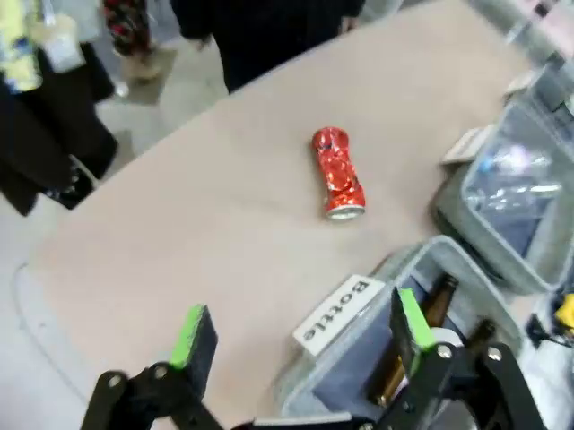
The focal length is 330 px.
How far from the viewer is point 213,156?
440 mm

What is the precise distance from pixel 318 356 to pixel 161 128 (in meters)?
1.370

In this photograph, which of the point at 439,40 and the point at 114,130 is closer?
the point at 439,40

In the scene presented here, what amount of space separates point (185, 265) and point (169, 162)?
14.7 centimetres

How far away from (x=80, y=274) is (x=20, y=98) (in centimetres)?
35.9

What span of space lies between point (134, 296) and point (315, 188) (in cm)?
28.1

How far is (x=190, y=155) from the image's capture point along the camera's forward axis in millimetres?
436

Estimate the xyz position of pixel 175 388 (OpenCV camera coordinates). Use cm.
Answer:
(-3.6, 5.4, 9.1)

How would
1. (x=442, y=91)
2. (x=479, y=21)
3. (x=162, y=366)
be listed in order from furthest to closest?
1. (x=479, y=21)
2. (x=442, y=91)
3. (x=162, y=366)

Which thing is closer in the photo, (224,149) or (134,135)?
(224,149)

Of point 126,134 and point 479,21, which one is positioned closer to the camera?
point 479,21

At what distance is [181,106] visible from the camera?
1.442m

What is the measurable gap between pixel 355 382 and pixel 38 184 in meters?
0.752

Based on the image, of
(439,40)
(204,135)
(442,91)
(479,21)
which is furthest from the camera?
(479,21)

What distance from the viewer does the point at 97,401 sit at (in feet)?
0.257

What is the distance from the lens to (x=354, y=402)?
363 millimetres

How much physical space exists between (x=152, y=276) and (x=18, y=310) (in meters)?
1.182

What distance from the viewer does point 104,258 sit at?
0.377 meters

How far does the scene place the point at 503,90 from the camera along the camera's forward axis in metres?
0.600

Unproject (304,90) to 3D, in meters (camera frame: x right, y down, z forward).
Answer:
(0.029, -0.210, 0.498)

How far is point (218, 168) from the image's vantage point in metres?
0.436

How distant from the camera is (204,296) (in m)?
0.383

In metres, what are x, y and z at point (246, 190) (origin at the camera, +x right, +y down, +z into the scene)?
(-0.054, -0.041, 0.432)
